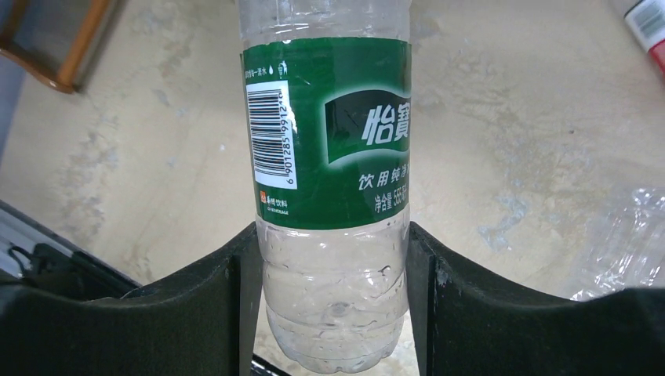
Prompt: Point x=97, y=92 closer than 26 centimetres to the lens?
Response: No

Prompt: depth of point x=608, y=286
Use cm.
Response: ~31.6 centimetres

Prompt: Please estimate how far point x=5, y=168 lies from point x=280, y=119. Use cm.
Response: ~71.9 centimetres

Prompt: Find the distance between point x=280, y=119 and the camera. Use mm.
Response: ~102 millimetres

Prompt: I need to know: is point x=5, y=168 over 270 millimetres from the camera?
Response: Yes

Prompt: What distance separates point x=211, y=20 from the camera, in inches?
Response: ~17.8 inches

